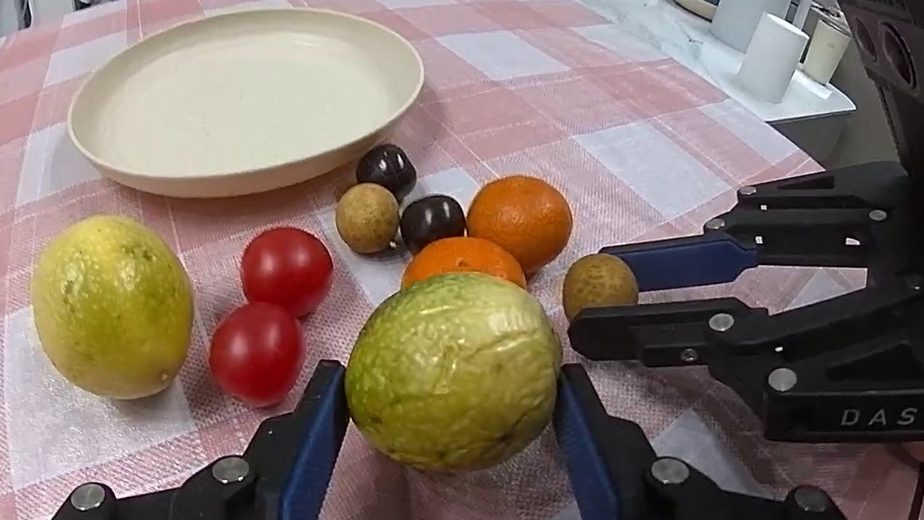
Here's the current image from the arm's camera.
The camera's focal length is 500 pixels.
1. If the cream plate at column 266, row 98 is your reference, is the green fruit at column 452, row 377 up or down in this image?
down
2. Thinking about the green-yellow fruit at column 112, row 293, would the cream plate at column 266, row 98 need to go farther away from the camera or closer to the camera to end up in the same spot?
closer
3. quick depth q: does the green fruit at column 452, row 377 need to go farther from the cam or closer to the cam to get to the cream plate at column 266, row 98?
farther
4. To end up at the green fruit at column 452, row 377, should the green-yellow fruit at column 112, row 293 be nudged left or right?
right
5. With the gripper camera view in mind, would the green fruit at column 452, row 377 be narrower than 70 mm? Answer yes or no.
Yes
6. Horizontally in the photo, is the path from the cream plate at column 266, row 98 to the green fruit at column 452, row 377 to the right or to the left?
right
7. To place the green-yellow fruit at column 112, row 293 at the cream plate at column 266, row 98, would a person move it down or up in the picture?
up
